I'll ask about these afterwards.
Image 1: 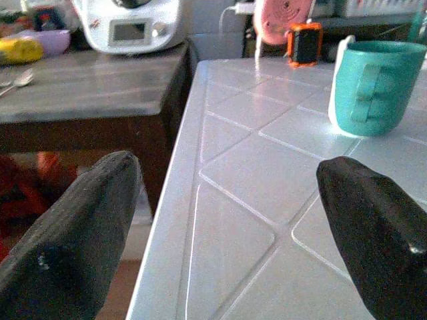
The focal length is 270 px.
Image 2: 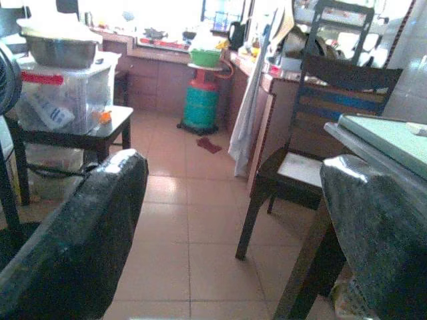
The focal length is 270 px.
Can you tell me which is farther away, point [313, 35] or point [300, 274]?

Point [313, 35]

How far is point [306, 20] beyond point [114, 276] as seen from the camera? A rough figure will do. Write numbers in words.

One hundred eight centimetres

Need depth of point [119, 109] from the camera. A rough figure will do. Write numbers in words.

One hundred thirty centimetres

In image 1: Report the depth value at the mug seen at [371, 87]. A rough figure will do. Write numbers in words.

Twenty-seven centimetres

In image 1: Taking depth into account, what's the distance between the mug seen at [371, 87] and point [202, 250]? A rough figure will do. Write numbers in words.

Twenty-three centimetres

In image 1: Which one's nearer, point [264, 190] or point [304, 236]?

Point [304, 236]

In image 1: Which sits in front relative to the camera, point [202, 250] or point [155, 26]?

Point [202, 250]

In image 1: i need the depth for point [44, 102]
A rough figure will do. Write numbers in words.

Forty-nine centimetres

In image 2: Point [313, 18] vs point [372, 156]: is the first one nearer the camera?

No

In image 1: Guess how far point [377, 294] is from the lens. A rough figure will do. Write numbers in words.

Seven centimetres

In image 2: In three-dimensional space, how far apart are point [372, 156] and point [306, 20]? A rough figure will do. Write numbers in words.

Ninety-one centimetres

